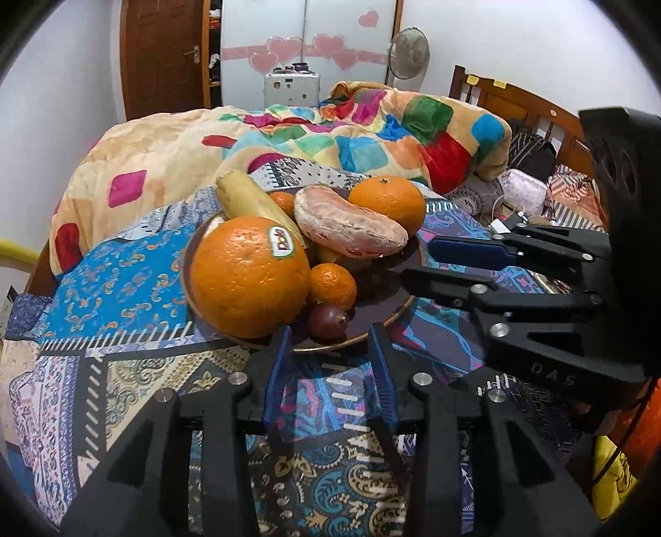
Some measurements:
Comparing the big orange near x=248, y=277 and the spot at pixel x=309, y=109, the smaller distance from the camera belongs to the big orange near x=248, y=277.
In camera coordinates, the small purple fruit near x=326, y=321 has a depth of 0.13 meters.
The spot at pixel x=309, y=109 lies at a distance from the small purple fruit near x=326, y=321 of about 1.05 meters.
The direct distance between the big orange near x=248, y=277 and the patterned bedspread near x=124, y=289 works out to 0.16 meters.
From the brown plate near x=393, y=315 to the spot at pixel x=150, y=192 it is 0.46 meters.
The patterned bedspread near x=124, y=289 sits 0.17 meters from the camera.
